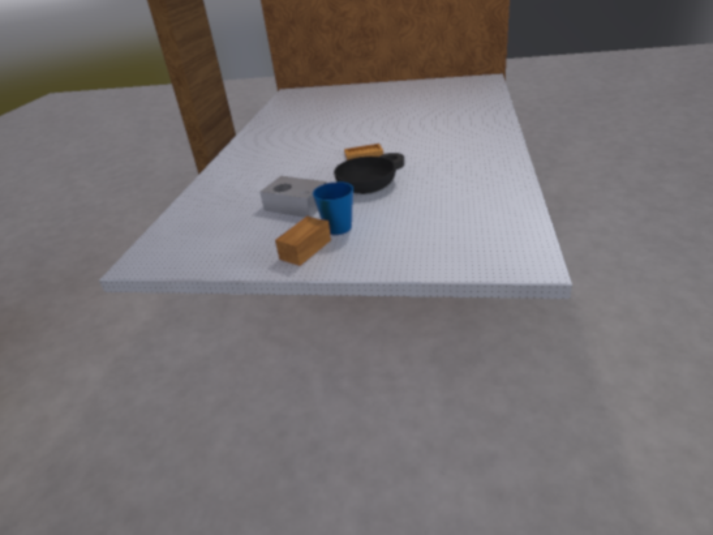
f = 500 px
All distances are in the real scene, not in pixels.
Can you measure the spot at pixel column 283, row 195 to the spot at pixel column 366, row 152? Roughly 12.5 inches.
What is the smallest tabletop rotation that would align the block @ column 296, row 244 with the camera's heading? Roughly 38 degrees.
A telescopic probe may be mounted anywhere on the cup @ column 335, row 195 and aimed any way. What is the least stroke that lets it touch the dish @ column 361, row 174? Roughly 3.3 inches.
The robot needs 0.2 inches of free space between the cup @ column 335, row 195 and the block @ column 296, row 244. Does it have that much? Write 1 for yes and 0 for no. 1
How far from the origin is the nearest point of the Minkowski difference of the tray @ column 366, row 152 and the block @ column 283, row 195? Roughly 7.8 inches.
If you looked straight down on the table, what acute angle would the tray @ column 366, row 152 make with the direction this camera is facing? Roughly 85 degrees.
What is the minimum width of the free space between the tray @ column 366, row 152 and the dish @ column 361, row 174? Roughly 3.3 inches.
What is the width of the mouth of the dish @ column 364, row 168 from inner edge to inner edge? Roughly 5.1 inches.
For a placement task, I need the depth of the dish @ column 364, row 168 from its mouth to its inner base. Roughly 1.4 inches.
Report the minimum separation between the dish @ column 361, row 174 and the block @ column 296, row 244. Roughly 6.2 inches.
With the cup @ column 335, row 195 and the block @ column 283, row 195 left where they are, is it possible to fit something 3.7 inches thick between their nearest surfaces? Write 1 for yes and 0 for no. 0
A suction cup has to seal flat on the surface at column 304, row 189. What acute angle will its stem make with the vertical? Roughly 2 degrees.
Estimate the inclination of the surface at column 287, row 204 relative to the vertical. Roughly 0 degrees.
